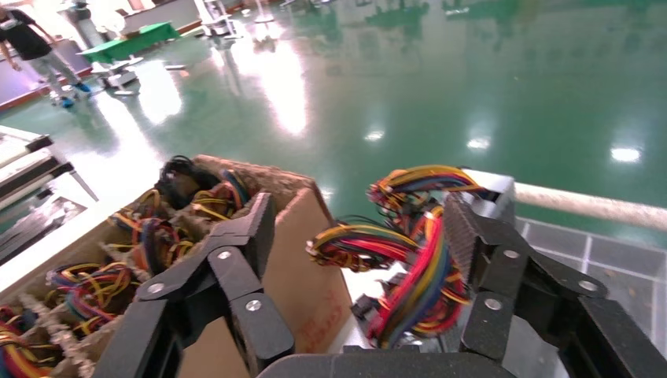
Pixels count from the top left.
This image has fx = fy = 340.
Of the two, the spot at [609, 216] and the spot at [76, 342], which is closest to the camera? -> The spot at [76, 342]
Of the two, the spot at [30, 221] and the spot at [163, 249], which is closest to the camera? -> The spot at [163, 249]
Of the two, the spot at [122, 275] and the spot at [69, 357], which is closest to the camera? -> The spot at [69, 357]
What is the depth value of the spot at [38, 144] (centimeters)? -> 121.6 centimeters
